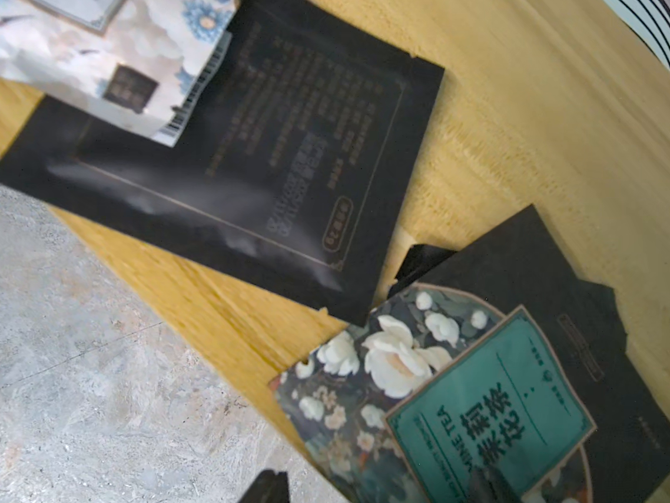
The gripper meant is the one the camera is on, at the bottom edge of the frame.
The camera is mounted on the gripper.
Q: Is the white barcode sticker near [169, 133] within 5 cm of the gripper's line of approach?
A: No
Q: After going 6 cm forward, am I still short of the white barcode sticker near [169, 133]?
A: No
